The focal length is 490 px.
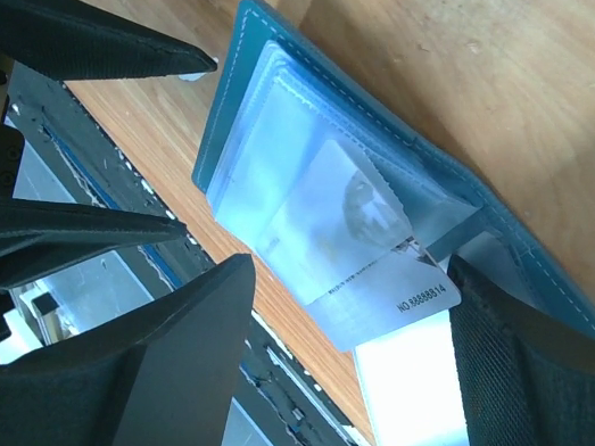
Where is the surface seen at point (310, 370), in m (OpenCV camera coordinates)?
(0.008, 0.077, 0.260)

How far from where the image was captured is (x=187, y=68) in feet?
0.573

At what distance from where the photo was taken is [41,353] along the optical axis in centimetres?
8.4

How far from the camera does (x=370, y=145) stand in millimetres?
125

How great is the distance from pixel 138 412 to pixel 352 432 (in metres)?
0.205

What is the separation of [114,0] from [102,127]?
100mm

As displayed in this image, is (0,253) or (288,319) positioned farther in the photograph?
(288,319)

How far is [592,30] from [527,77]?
17 millimetres

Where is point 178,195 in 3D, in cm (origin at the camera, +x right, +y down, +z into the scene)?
(-6.3, -1.5, 27.6)

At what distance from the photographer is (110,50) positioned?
0.168 meters

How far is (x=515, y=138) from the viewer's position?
112 millimetres

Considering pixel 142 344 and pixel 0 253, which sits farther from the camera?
pixel 0 253

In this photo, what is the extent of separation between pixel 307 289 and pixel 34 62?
125 millimetres

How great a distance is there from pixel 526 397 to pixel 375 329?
8.2 cm

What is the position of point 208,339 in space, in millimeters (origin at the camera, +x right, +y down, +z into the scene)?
(-19, 25, 112)

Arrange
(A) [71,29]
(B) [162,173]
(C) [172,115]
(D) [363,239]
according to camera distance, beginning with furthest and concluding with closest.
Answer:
(B) [162,173]
(C) [172,115]
(A) [71,29]
(D) [363,239]

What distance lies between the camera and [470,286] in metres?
0.112

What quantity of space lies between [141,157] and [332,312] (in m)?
0.172

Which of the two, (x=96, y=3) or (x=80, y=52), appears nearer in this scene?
(x=80, y=52)

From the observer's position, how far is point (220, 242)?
0.867ft

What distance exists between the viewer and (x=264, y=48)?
135 mm

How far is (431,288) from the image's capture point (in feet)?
0.413

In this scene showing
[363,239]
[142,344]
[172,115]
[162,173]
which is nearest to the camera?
[142,344]
